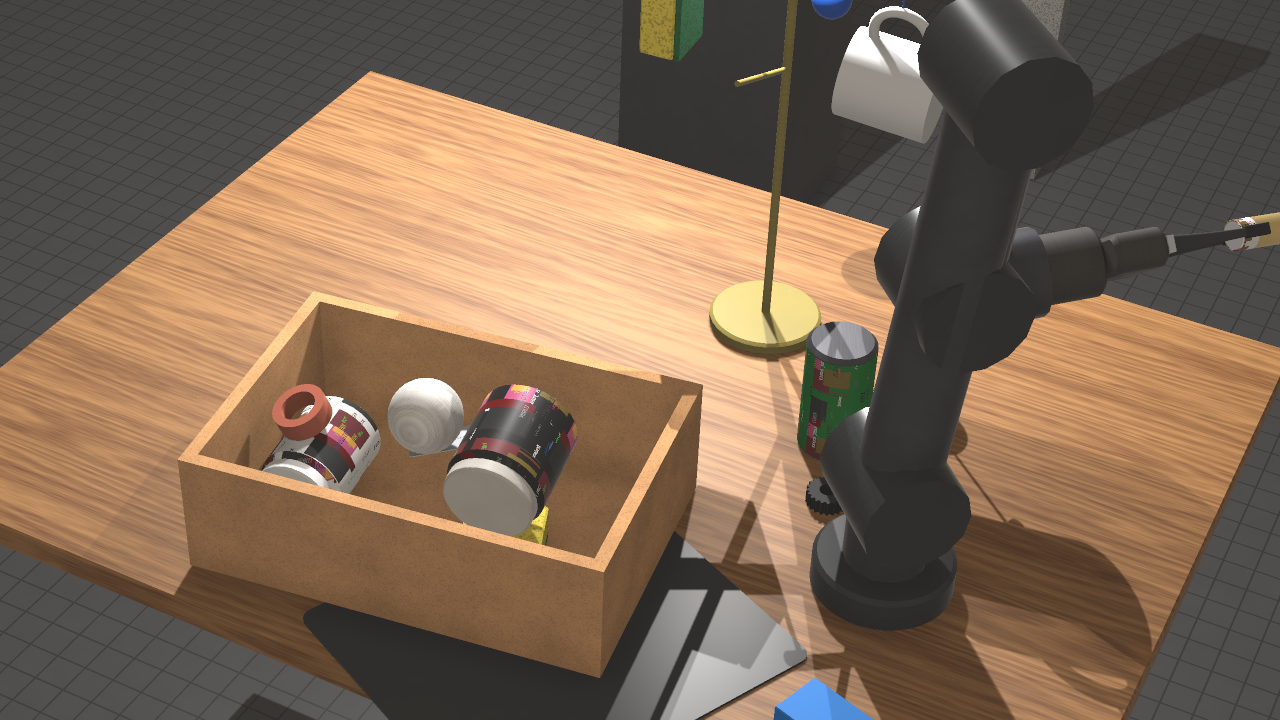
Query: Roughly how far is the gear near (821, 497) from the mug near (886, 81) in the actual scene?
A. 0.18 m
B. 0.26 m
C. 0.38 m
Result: C
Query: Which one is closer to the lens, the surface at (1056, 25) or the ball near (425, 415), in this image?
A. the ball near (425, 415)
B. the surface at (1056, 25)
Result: A
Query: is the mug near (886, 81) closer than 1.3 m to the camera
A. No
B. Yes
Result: A
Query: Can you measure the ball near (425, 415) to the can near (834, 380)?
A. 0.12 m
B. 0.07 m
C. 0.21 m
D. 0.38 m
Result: D
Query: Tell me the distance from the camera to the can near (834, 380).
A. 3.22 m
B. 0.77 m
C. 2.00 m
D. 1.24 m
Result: C
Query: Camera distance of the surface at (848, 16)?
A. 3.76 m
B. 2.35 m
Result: A
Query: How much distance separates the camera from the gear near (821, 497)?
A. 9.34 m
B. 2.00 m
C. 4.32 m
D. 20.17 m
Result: B
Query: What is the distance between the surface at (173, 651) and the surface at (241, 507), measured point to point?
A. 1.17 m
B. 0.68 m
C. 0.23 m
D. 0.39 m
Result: A
